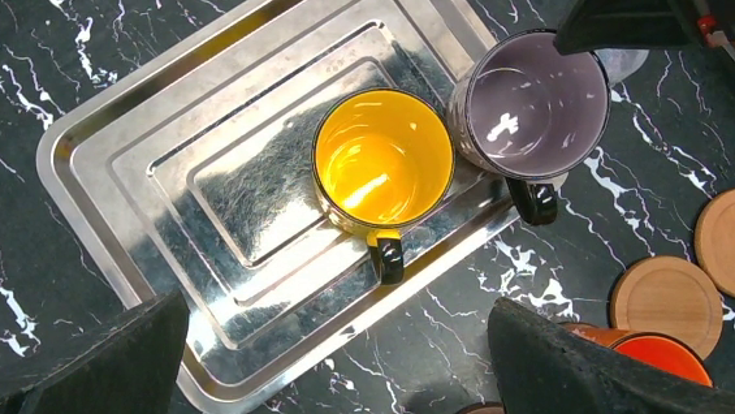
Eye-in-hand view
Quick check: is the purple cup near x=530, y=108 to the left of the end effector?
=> No.
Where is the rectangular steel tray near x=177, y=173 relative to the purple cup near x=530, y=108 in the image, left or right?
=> Left.
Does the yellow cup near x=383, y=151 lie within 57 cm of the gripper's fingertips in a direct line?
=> Yes.
